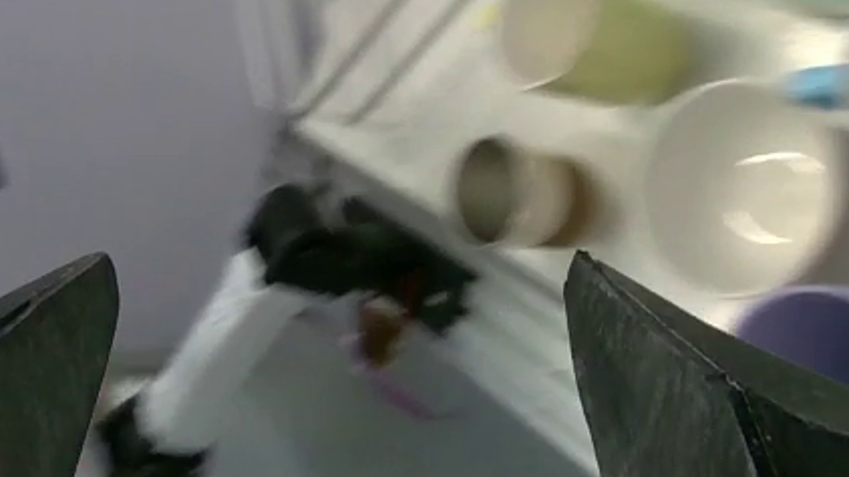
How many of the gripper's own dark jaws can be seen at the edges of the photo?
Two.
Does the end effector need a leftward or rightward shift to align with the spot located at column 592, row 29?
right
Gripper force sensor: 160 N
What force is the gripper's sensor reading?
160 N.
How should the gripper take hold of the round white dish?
Grip it gently by the rim and keep it steady so it doesn't knock the things beside it.
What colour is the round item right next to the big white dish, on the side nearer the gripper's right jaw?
Purple.
